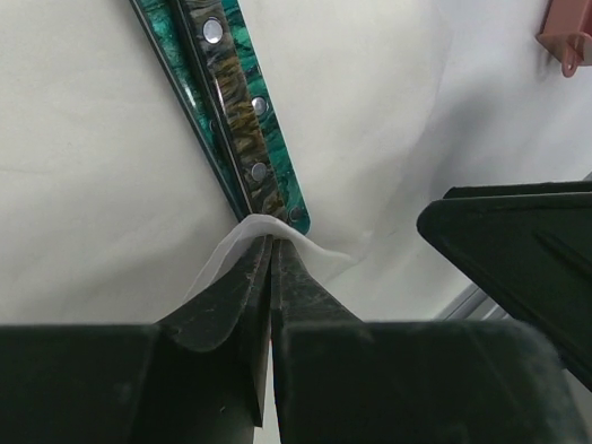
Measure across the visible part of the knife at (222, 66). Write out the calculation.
Real span: about 2.9 cm
Opposite edges: (174, 89), (254, 52)
Span in pixels = sqrt((254 - 174)^2 + (89 - 52)^2) = 88 px
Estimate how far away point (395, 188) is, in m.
0.218
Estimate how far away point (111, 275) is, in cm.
14.2
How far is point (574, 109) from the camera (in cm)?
31.5
